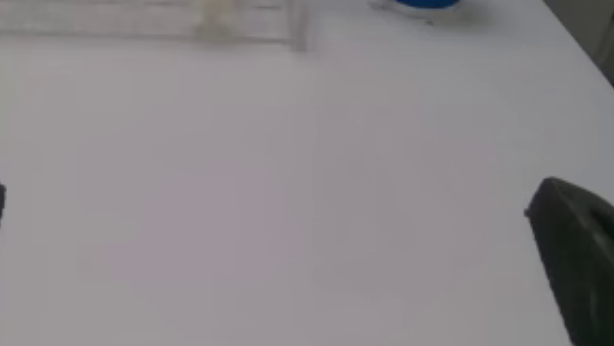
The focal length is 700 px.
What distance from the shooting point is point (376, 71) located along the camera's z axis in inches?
18.42

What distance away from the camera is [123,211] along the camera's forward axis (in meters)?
0.33

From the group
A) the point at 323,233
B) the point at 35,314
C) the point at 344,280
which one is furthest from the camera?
the point at 323,233

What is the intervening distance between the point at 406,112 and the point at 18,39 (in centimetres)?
25.9

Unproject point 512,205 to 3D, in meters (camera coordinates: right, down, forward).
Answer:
(0.102, 0.017, 0.371)

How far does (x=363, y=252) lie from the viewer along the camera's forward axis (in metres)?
0.33

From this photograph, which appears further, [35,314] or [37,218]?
[37,218]

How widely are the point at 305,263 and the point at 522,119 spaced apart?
19.0 cm

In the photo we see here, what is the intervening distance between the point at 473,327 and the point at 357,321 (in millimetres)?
49

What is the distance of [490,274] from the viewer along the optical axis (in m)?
0.33

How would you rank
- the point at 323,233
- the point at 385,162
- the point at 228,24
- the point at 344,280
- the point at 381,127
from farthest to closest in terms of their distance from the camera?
the point at 228,24 → the point at 381,127 → the point at 385,162 → the point at 323,233 → the point at 344,280

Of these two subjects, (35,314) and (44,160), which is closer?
(35,314)

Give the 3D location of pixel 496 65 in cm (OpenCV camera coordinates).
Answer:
(12.3, -7.0, 48.9)

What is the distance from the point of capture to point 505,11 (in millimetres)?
559

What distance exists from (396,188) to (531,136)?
4.05 inches

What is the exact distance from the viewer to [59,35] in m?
0.46

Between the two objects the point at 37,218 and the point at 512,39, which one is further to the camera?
the point at 512,39

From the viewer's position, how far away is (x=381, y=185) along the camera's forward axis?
0.37m

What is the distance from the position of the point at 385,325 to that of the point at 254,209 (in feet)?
0.29

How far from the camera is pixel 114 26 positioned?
0.47 metres

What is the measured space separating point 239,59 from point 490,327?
0.24 meters

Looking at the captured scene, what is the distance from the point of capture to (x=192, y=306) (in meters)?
0.29

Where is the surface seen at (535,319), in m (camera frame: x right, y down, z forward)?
(0.096, 0.063, 0.309)
